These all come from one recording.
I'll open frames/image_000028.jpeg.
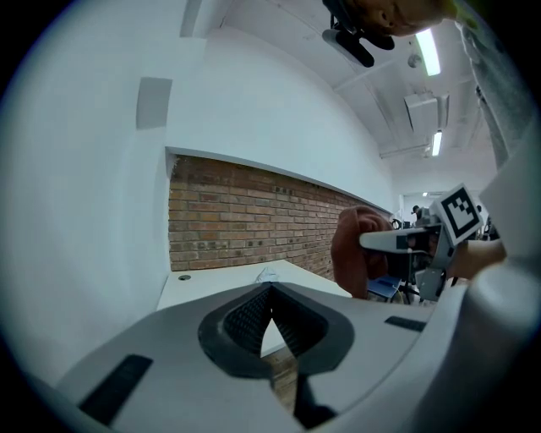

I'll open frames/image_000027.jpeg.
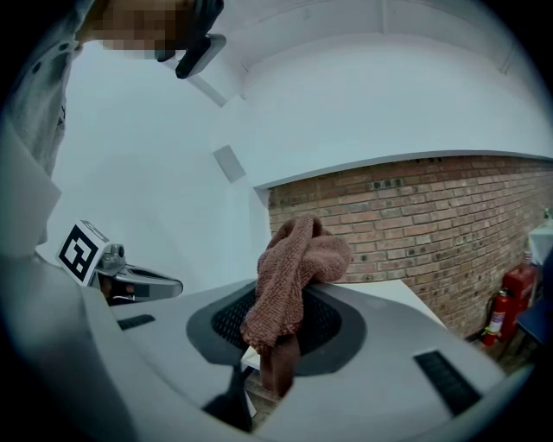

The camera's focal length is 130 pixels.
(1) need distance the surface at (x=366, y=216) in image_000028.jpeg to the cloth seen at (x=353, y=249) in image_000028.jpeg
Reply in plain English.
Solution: The real-world distance between the surface at (x=366, y=216) in image_000028.jpeg and the cloth seen at (x=353, y=249) in image_000028.jpeg is approximately 6.6 cm.
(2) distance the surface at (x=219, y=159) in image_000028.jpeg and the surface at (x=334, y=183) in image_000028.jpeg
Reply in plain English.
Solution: The Euclidean distance from the surface at (x=219, y=159) in image_000028.jpeg to the surface at (x=334, y=183) in image_000028.jpeg measures 108.8 cm.
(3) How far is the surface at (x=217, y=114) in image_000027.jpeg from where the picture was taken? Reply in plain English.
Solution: The image puts the surface at (x=217, y=114) in image_000027.jpeg at a depth of 85.2 cm.
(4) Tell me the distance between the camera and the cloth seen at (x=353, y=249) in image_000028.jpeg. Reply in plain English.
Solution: The cloth seen at (x=353, y=249) in image_000028.jpeg is at a depth of 19.0 cm.
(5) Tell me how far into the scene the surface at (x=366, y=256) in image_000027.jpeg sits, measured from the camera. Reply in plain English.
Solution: From the lens, the surface at (x=366, y=256) in image_000027.jpeg is about 66.3 cm away.
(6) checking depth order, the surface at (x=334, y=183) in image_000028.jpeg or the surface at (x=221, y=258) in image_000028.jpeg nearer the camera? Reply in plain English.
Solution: Checking the surface at (x=334, y=183) in image_000028.jpeg against the surface at (x=221, y=258) in image_000028.jpeg, the one with less depth is the surface at (x=221, y=258) in image_000028.jpeg.
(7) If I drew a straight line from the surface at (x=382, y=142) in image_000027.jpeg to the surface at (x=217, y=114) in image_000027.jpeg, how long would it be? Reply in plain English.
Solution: A string stretched from the surface at (x=382, y=142) in image_000027.jpeg to the surface at (x=217, y=114) in image_000027.jpeg would measure 118.6 cm.
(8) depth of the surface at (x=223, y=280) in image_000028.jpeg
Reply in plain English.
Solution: The surface at (x=223, y=280) in image_000028.jpeg lies at roughly 62.5 cm from the camera.
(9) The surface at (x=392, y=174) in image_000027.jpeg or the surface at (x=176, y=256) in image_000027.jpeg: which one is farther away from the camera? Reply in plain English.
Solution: Of the surface at (x=392, y=174) in image_000027.jpeg and the surface at (x=176, y=256) in image_000027.jpeg, the more remote from the camera is the surface at (x=392, y=174) in image_000027.jpeg.
